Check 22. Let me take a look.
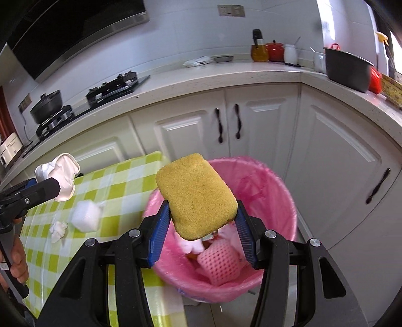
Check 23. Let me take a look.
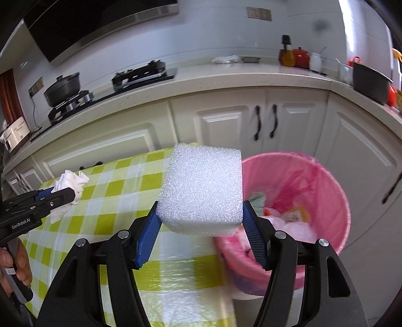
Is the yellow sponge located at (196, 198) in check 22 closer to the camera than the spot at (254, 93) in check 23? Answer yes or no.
Yes
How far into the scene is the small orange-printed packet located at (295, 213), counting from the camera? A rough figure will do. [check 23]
About 30 centimetres
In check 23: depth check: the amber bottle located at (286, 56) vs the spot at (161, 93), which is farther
The amber bottle located at (286, 56)
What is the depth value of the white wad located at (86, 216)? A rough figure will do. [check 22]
About 27 centimetres
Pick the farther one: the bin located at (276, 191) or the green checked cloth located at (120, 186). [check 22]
The green checked cloth
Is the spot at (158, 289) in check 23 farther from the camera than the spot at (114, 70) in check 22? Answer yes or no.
No
